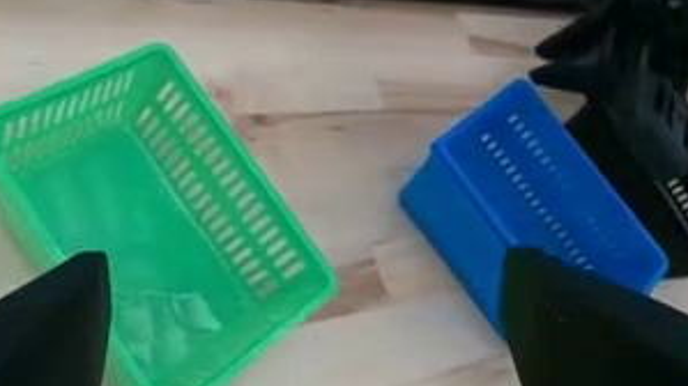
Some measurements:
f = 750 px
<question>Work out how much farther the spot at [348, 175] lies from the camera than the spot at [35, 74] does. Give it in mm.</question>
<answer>101</answer>
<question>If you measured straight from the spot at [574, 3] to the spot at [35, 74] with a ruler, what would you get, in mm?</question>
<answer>515</answer>
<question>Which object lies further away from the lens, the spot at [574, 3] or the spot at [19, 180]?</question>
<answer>spot at [574, 3]</answer>
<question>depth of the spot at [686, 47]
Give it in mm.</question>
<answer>429</answer>
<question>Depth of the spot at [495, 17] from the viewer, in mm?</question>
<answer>647</answer>
